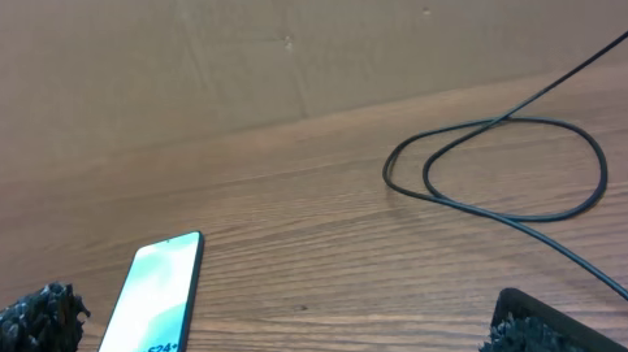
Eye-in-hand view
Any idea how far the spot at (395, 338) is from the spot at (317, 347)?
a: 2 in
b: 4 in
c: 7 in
a: 2 in
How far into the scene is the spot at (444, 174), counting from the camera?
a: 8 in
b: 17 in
b: 17 in
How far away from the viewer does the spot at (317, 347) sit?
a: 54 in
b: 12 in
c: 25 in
b: 12 in
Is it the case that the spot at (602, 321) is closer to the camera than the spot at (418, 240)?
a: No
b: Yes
b: Yes
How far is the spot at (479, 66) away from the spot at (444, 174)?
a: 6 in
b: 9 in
b: 9 in
